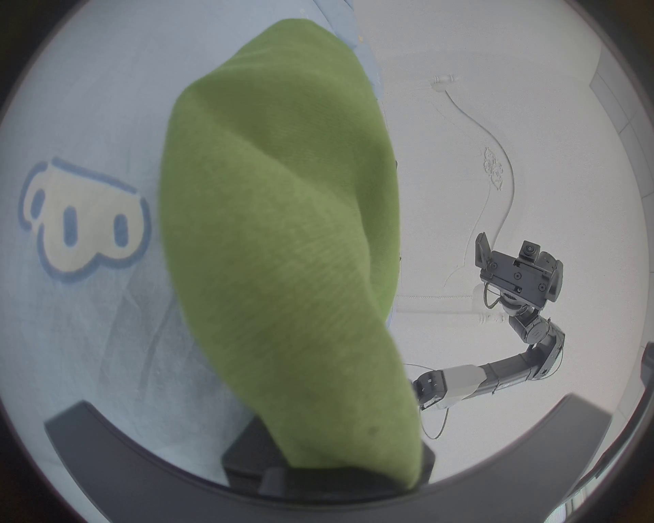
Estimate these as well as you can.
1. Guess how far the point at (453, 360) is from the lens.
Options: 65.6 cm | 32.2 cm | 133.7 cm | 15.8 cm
65.6 cm
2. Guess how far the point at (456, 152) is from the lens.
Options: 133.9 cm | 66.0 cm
66.0 cm
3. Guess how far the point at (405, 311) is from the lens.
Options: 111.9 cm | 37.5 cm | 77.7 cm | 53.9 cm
77.7 cm
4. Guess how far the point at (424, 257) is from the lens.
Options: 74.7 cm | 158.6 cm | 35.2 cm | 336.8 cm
74.7 cm
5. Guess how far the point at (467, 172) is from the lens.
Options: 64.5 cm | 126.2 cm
64.5 cm
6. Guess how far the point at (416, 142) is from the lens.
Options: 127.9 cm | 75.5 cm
75.5 cm
